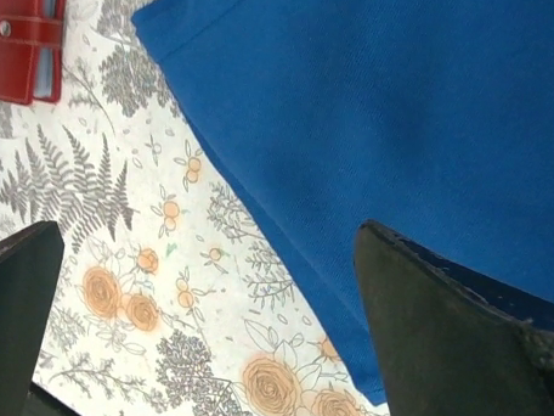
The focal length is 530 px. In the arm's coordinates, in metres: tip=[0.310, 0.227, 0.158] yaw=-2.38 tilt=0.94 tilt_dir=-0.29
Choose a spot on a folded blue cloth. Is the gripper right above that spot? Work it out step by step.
Folded blue cloth: pixel (478, 74)
Going straight down, the gripper lands at: (354, 182)
Offset right in the picture ≈ 0.052 m
Offset up in the picture ≈ 0.049 m
Picture right, in the arm's axes = (cos(yaw), sin(yaw)) = (cos(-2.38), sin(-2.38)) = (-0.724, -0.690)
Picture up, in the arm's axes = (-sin(yaw), cos(yaw)) = (0.690, -0.724)
Move = offset right × picture right + offset up × picture up = 0.052 × (-0.724, -0.690) + 0.049 × (0.690, -0.724) = (-0.004, -0.071) m
Target = tip + move = (0.310, 0.227) + (-0.004, -0.071) = (0.306, 0.156) m
Length of the move = √((-0.004)² + (-0.071)²) = 0.071 m
Lined up (within 0.02 m)? 0.071 ≥ 0.02, so no
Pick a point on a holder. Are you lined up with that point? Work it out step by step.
Holder: pixel (22, 29)
Going straight down, the gripper lands at: (354, 182)
Offset right in the picture ≈ -0.253 m
Offset up in the picture ≈ 0.096 m
Picture right, in the arm's axes = (cos(yaw), sin(yaw)) = (cos(-2.38), sin(-2.38)) = (-0.724, -0.690)
Picture up, in the arm's axes = (-sin(yaw), cos(yaw)) = (0.690, -0.724)
Move = offset right × picture right + offset up × picture up = -0.253 × (-0.724, -0.690) + 0.096 × (0.690, -0.724) = (0.249, 0.105) m
Target = tip + move = (0.310, 0.227) + (0.249, 0.105) = (0.559, 0.332) m
Length of the move = √(0.249² + 0.105²) = 0.270 m
Lined up (within 0.02 m)? 0.270 ≥ 0.02, so no
